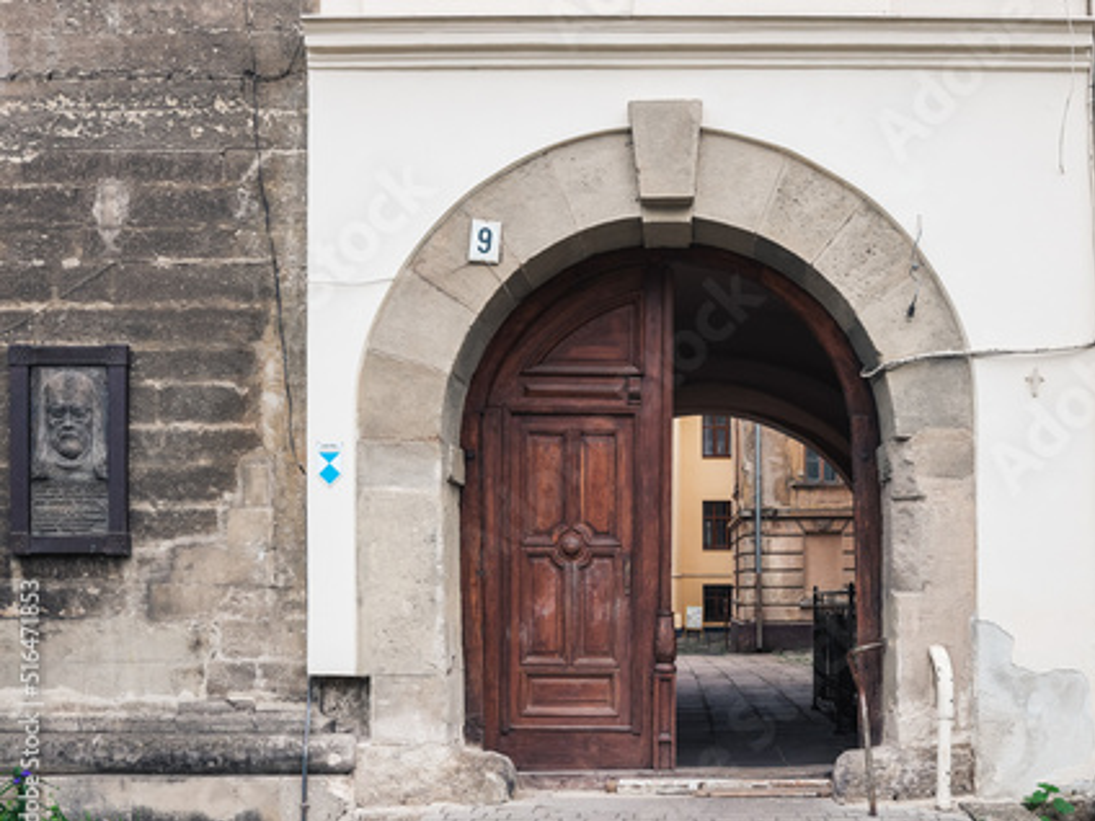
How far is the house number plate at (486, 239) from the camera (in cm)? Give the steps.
Opposite edges: (484, 219), (484, 264)
Real size ≈ 21.3 cm
Apparent size = 264 - 219 = 45 px
Focal length ≈ 1210 px
Distance = focal length × real size / apparent size = 1210 × 21.3 / 45 = 572.7 cm
